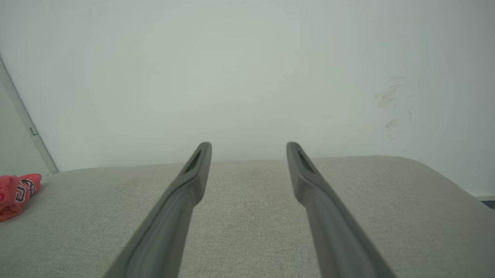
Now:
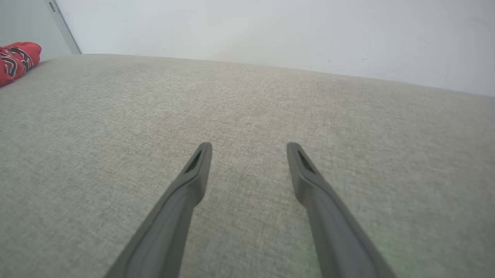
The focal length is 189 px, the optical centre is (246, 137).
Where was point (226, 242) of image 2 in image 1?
[202, 260]
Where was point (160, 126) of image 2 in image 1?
hidden
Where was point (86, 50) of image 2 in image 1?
[61, 161]
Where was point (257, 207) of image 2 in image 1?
[212, 245]
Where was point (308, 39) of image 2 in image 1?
[239, 136]
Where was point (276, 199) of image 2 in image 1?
[219, 240]
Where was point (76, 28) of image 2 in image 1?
[53, 145]
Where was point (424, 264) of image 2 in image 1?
[267, 248]
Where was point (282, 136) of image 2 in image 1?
[221, 212]
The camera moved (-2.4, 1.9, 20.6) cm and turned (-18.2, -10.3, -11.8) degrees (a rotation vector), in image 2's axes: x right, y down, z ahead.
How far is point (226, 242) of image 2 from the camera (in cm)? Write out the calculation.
Match in image 1: (202, 260)
Lens distortion: small
With the camera's turn undone = (202, 260) rotated by (18.2, 10.3, 11.8) degrees = (225, 179)
Disparity in y = 179 - 242 = -63 px
Pixels from centre = 179 - 137 = 42 px
Depth = (focal length · move down - pixels from centre · move ahead) / disparity = (189 · 1.9 - 42 · 20.6) / (-63) = (359.1 - 865.2) / (-63) = -506.1 / (-63) = 8.0 cm
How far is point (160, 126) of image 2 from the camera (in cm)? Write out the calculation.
Match in image 1: hidden, so can't triangulate
Depth by eye ≈ 16.0 cm
